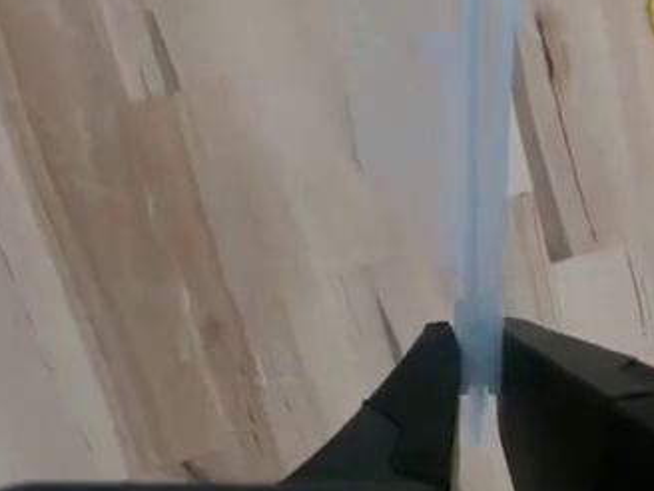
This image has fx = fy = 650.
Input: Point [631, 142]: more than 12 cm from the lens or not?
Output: Yep
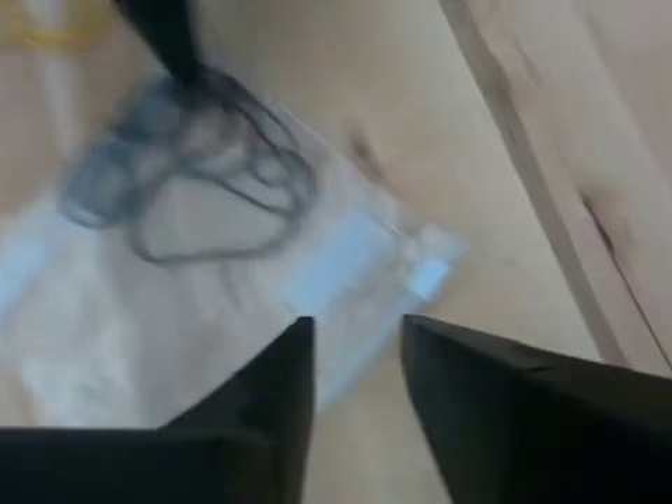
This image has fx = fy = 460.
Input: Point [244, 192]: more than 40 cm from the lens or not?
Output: Nope
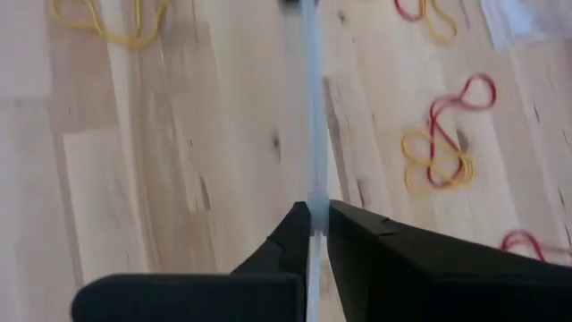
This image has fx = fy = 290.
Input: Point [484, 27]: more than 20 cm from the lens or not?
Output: Yep
